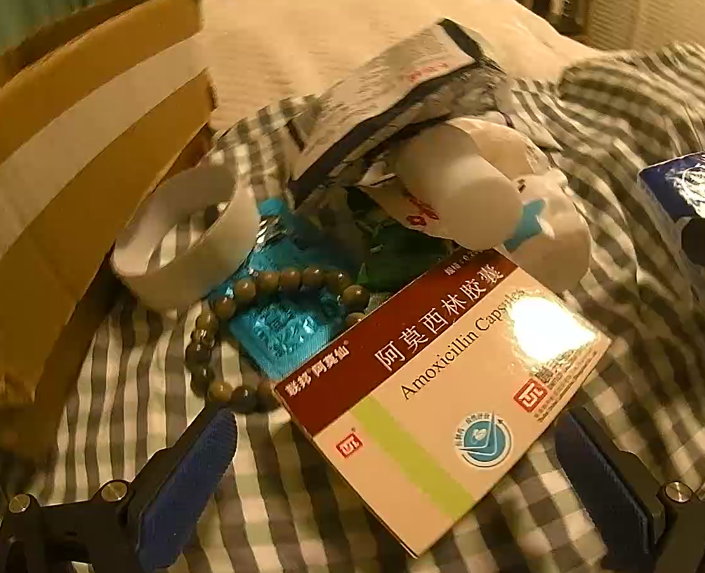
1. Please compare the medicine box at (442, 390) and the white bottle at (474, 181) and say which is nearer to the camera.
The medicine box is closest.
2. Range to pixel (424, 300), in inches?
Close to 5.6 in.
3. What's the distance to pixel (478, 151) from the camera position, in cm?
16.8 cm.
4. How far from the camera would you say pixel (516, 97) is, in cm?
Depth: 26.9 cm.
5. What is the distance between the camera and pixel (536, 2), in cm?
The camera is 163.5 cm from pixel (536, 2).
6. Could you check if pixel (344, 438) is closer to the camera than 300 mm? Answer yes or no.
yes
